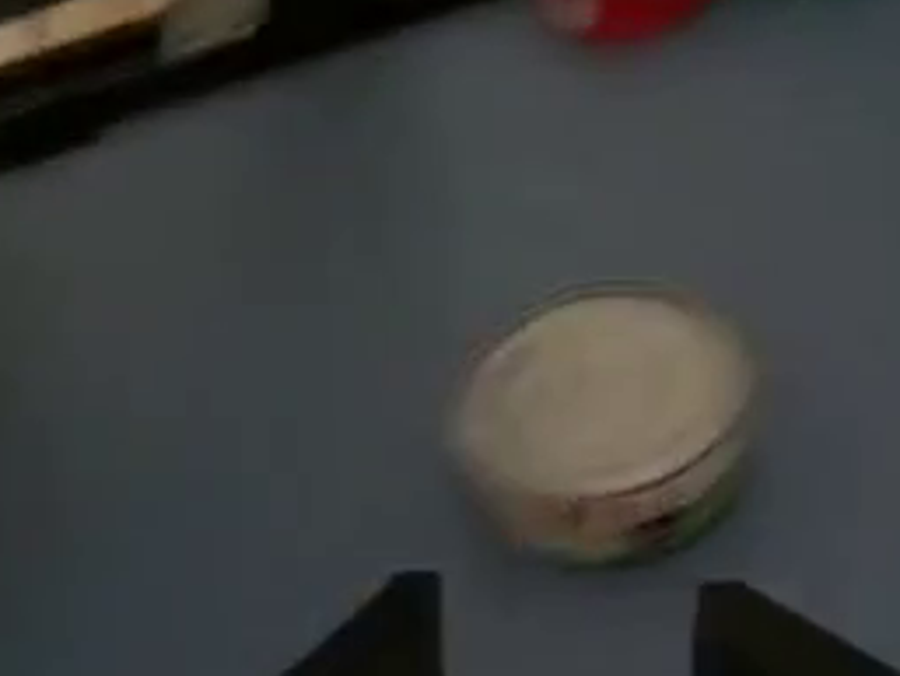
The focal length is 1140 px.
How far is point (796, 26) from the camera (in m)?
0.508
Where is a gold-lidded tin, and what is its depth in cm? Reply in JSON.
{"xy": [600, 415], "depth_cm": 32.1}
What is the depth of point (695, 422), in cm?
31.2
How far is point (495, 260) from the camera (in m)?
0.441
